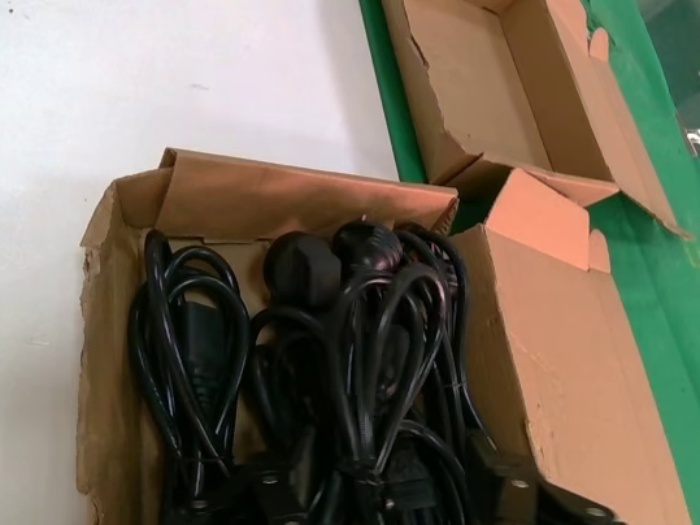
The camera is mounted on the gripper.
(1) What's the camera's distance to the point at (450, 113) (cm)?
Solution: roughly 42.2 centimeters
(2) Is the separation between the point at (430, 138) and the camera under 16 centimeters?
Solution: no
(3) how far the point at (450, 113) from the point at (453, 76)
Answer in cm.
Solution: roughly 4.8 centimeters
